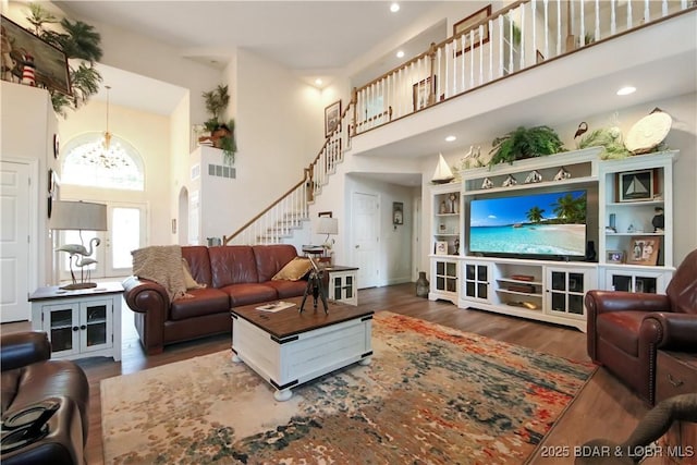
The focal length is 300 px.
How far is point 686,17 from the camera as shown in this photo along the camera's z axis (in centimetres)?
246

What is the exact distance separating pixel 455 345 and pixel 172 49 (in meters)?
7.77

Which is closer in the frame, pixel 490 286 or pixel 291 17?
pixel 490 286

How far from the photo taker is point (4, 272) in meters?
3.74

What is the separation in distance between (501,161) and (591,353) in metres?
2.56

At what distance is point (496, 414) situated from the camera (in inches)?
74.4

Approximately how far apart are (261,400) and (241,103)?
6221mm

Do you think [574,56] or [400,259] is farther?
[400,259]

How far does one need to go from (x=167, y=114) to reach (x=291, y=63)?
377 cm

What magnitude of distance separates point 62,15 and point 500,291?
8479 millimetres

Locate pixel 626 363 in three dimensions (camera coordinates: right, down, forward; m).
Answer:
(1.96, 0.92, 2.13)

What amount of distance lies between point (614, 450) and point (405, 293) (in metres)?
5.29

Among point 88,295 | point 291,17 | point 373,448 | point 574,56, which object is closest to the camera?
point 373,448

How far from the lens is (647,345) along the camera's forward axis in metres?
1.91

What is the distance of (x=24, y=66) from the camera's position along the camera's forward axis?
13.0 feet

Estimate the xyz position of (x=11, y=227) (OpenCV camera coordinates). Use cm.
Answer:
(-422, -7, 378)

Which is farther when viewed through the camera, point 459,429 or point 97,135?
point 97,135

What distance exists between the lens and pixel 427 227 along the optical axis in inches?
224

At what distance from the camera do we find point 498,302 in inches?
169

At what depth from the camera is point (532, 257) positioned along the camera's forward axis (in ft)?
13.2

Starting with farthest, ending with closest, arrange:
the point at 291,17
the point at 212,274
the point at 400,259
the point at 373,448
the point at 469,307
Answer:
1. the point at 400,259
2. the point at 291,17
3. the point at 469,307
4. the point at 212,274
5. the point at 373,448

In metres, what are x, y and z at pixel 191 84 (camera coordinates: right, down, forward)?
(-3.50, -3.30, 6.72)

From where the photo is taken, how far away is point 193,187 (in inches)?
257
